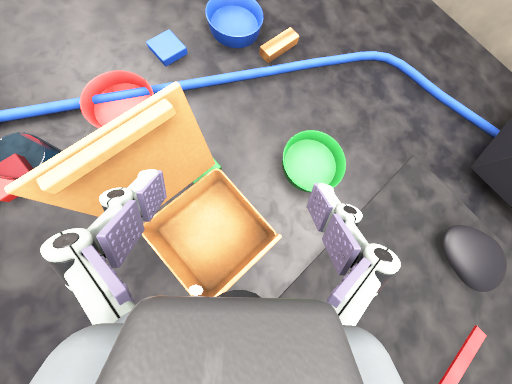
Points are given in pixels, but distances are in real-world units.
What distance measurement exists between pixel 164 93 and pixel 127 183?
0.301 feet

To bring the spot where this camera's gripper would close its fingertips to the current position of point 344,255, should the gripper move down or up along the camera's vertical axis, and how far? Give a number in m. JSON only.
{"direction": "down", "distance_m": 0.034}

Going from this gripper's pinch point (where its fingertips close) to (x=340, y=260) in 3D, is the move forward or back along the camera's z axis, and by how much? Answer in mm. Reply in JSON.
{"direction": "back", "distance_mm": 40}

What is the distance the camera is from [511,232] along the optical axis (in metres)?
0.364

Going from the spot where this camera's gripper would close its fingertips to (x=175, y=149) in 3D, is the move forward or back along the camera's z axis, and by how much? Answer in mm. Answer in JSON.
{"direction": "forward", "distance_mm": 50}

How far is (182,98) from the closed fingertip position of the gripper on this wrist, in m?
0.089

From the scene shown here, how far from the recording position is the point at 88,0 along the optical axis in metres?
0.366

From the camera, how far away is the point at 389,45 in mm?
427

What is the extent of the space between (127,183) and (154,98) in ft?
0.281

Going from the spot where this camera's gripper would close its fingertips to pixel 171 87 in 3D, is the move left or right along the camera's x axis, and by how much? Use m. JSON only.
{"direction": "left", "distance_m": 0.052}

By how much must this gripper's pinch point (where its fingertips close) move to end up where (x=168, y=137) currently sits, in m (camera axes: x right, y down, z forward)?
(-0.068, -0.048, 0.033)

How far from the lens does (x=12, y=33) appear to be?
0.335 meters

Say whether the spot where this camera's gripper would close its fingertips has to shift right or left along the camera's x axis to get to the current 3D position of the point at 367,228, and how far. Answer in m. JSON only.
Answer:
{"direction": "right", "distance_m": 0.205}

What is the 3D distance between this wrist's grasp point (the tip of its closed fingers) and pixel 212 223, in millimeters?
182

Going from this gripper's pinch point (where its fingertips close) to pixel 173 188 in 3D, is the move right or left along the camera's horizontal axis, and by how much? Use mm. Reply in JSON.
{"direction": "left", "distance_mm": 91}

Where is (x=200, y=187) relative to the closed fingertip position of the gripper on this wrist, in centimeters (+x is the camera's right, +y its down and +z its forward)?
(-7.0, -0.5, 14.0)

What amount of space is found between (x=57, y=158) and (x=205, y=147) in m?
0.124

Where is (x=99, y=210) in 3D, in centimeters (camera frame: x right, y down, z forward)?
(-14.7, 1.7, 17.8)

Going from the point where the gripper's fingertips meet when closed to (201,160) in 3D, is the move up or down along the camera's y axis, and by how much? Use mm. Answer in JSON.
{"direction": "up", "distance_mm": 37}

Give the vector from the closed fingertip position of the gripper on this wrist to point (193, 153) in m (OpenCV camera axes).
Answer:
(-0.059, -0.042, 0.074)
